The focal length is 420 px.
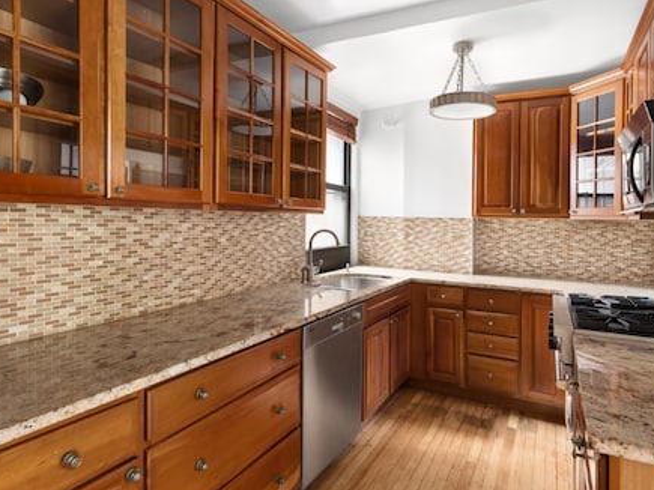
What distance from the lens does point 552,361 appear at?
2.79m

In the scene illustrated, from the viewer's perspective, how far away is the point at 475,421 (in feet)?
9.38

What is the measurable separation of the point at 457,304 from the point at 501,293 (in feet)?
1.09

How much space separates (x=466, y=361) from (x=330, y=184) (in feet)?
6.18

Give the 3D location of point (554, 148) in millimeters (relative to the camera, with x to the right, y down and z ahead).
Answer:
(1761, -751, 3084)

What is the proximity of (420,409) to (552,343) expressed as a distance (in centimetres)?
145

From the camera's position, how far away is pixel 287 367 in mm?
1923

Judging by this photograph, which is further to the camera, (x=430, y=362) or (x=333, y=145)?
(x=333, y=145)

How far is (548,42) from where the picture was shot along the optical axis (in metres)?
2.45

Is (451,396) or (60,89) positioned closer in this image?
(60,89)

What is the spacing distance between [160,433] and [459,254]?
9.45 ft

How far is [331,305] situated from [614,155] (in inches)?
83.5

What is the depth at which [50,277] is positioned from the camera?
1.68m

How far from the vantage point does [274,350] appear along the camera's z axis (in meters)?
1.83

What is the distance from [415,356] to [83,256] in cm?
242

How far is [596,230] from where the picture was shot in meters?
3.21

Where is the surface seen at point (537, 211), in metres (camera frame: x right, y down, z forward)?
(1.66, -0.27, 3.16)

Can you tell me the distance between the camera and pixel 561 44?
97.0 inches

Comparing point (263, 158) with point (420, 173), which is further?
point (420, 173)

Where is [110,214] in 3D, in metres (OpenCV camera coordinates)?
(-0.91, -0.14, 1.87)

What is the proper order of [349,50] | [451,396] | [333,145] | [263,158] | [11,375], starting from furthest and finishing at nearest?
[333,145] → [451,396] → [349,50] → [263,158] → [11,375]

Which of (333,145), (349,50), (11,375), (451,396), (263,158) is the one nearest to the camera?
(11,375)

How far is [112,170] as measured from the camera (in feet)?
4.89
